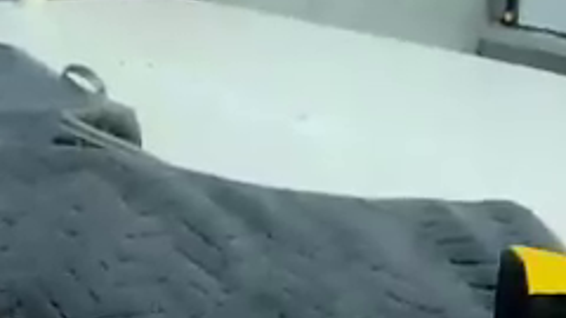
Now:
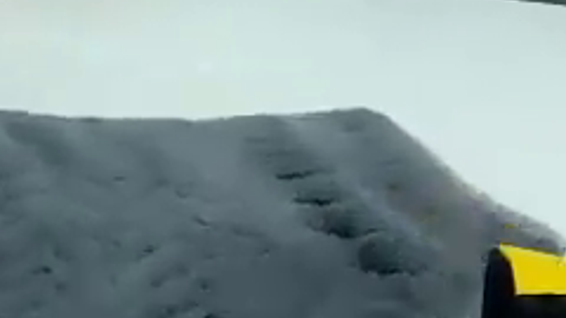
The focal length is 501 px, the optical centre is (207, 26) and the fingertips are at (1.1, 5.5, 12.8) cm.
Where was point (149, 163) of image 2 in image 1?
[342, 238]
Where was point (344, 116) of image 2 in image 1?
[494, 206]
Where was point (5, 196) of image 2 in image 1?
[222, 262]
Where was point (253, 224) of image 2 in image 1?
[437, 303]
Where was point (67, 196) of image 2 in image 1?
[273, 264]
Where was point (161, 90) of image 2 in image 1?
[293, 148]
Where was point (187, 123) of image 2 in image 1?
[365, 202]
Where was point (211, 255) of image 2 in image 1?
out of view
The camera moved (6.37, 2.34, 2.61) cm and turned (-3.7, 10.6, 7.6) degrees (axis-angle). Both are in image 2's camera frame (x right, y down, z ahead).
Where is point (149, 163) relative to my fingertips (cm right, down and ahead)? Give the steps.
Match in image 1: (342, 238)
Lens distortion: too large to triangulate
Depth: about 22.5 cm
Right of the camera: about -2.7 cm
Down from the camera: about 6.4 cm
From the fingertips = (right, down, depth) - fingertips = (-2.7, 6.4, 22.5) - (1.1, 5.5, 12.8) = (-3.8, 0.9, 9.7) cm
Is that point where the fingertips would close? no
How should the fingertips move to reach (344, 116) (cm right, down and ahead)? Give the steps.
Match in image 1: (494, 206)
Lens distortion: too large to triangulate
Depth: about 27.0 cm
Right of the camera: about 7.7 cm
Down from the camera: about 5.0 cm
From the fingertips = (right, down, depth) - fingertips = (7.7, 5.0, 27.0) - (1.1, 5.5, 12.8) = (6.6, -0.5, 14.2) cm
Is that point where the fingertips would close? no
